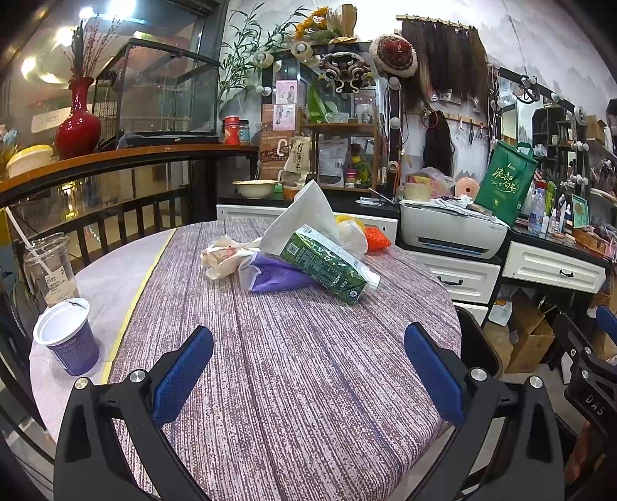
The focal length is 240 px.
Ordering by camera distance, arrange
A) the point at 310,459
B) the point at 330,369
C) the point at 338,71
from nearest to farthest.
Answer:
the point at 310,459, the point at 330,369, the point at 338,71

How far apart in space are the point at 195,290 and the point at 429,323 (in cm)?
34.1

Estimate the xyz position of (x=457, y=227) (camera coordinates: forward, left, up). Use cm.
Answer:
(67.6, -49.3, 10.5)

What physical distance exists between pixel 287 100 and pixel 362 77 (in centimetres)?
40.1

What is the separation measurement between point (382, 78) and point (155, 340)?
50.30 inches

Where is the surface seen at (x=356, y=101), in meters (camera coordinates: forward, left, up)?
(0.954, -0.230, 0.771)

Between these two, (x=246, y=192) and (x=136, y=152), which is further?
(x=246, y=192)

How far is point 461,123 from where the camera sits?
2.805 ft

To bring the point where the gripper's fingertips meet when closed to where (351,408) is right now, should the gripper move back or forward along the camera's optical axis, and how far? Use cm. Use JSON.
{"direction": "forward", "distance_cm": 3.8}

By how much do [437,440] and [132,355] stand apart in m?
0.312

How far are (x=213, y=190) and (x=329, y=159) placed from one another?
2.831 feet

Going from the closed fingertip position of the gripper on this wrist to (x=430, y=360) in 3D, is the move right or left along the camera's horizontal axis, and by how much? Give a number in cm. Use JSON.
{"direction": "right", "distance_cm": 5.0}

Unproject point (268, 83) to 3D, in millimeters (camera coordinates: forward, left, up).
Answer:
(1063, 232, 998)

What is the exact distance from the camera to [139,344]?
211 millimetres

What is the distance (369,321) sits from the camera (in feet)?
0.927

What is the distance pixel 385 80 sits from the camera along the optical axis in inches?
33.75

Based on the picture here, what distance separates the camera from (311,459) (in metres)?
0.124

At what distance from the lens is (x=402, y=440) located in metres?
0.133

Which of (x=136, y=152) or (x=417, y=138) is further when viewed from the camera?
(x=417, y=138)

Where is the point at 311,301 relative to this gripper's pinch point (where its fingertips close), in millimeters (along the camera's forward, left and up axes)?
(194, -2, -25)

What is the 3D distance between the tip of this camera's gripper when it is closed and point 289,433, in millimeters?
101

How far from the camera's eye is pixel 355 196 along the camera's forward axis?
99.0 cm

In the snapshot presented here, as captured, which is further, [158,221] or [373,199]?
[158,221]

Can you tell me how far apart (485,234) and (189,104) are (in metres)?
1.609

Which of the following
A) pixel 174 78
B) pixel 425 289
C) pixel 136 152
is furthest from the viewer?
pixel 174 78

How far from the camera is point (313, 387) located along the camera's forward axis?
0.623ft

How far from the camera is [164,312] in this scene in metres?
0.276
